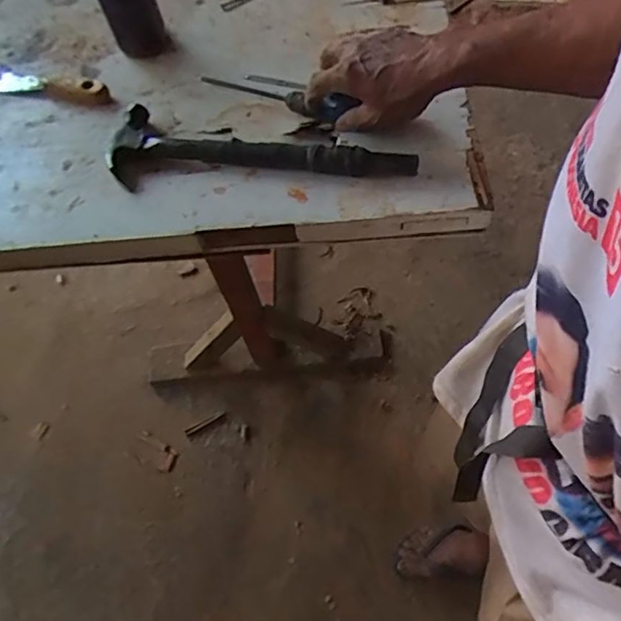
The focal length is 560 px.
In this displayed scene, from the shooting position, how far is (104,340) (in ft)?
5.257

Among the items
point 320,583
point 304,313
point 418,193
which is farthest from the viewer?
point 304,313

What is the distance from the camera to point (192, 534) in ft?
4.042

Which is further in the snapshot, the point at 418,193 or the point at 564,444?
the point at 418,193

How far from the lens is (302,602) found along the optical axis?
1168mm

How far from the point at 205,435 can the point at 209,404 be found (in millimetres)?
74

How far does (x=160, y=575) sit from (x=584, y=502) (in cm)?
106.9

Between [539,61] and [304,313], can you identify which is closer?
[539,61]

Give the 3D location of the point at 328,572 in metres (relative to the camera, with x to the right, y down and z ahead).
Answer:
(0.039, 0.569, 1.197)

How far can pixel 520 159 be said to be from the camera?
5.547 ft

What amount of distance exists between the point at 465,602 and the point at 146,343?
99.5 centimetres

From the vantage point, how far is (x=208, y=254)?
1.973 ft

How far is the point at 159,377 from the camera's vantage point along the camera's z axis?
55.75 inches

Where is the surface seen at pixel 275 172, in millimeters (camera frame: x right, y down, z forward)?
(-36, -145, 596)

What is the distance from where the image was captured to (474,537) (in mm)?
1087

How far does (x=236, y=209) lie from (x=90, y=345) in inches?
46.26

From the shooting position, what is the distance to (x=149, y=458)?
4.398 ft

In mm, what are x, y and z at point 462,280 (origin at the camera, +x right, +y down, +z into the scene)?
(413, -82, 1501)

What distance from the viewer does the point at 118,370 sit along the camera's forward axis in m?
1.480

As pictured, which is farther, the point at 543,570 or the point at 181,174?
the point at 181,174

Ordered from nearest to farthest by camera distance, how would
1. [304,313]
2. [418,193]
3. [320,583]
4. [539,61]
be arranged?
1. [539,61]
2. [418,193]
3. [320,583]
4. [304,313]

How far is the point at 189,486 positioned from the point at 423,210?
0.986 metres

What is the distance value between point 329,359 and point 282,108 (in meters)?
0.840
